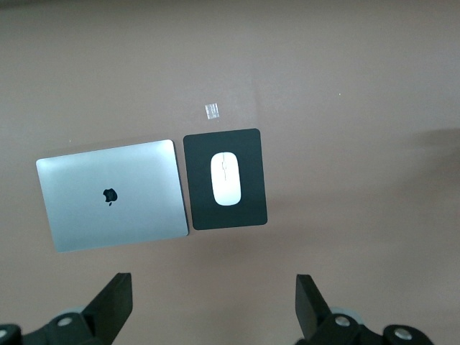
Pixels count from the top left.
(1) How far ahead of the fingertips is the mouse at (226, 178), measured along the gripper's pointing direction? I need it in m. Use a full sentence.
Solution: The fingertips would come level with the mouse at (226, 178) after a forward move of 0.432 m.
